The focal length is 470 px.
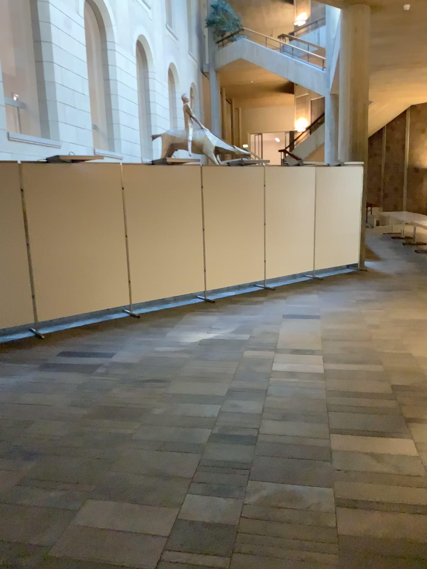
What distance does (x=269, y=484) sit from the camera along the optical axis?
8.31 ft

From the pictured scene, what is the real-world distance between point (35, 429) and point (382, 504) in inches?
87.4

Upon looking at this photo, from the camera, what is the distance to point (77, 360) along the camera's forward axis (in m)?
4.50

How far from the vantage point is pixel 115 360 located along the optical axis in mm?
4488

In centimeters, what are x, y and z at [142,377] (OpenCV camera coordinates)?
(-60, 86, 405)

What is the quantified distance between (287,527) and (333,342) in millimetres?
2808

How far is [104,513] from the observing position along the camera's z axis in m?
2.34

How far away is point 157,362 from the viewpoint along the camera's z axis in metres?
4.42

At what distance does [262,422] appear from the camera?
10.5 feet

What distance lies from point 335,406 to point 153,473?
4.72 ft

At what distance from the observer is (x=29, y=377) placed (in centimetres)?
409

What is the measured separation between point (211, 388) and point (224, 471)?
3.76ft

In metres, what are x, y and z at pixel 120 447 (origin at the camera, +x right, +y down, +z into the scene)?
(-0.58, 1.05, 2.95)

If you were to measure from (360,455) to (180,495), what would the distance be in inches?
42.8

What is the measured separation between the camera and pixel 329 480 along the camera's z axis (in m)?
2.56

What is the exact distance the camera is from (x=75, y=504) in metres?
2.41

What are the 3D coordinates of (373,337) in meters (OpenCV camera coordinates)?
(1.68, 0.62, 4.93)
